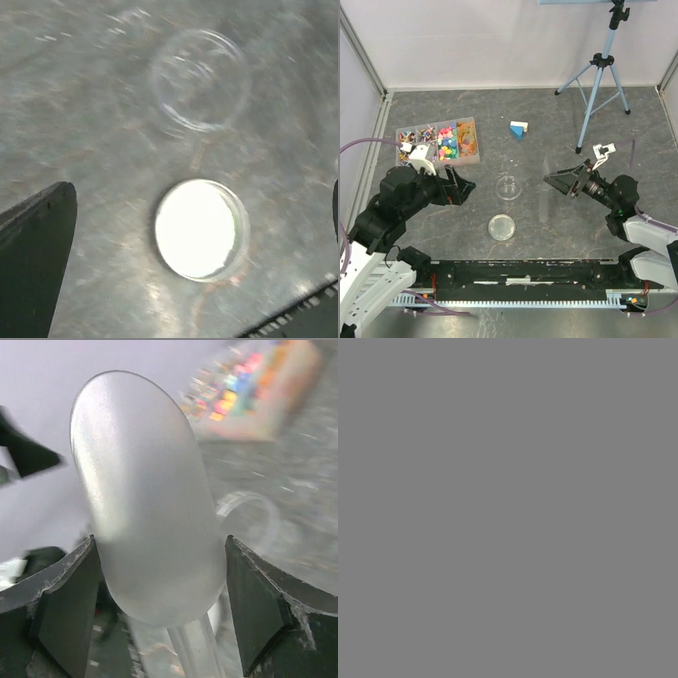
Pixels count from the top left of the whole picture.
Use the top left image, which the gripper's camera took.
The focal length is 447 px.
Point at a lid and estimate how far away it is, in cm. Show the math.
Location: (201, 229)
Edge pixels: (201, 178), (201, 282)
Size in pixels = 282 − 178 = 104 px
Actual size ≈ 8.9 cm
Distance = focal length × actual size / size in pixels = 447 × 8.9 / 104 = 38.3 cm
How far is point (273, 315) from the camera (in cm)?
40.9
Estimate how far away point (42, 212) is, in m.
0.119
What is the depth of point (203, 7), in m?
0.439
